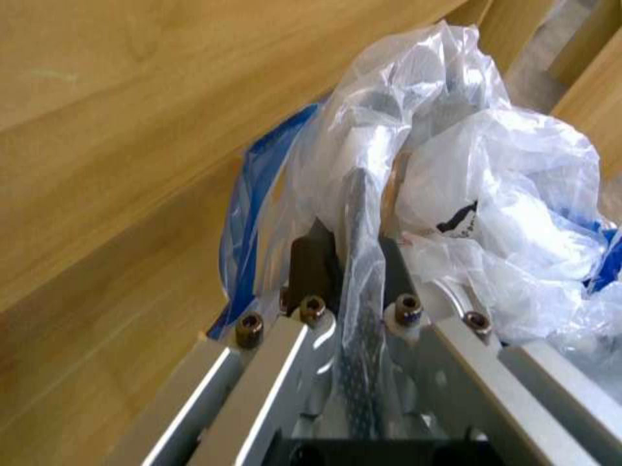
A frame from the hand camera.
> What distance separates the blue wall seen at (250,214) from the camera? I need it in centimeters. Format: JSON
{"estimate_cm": 17.6}
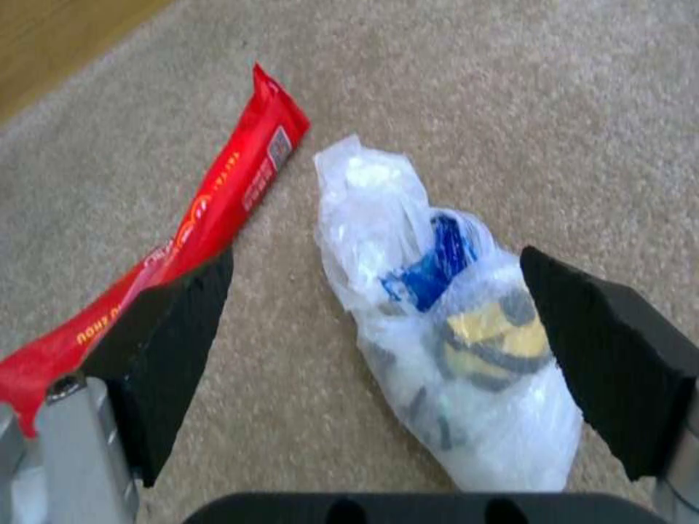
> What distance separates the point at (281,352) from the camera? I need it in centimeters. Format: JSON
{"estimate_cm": 22.7}
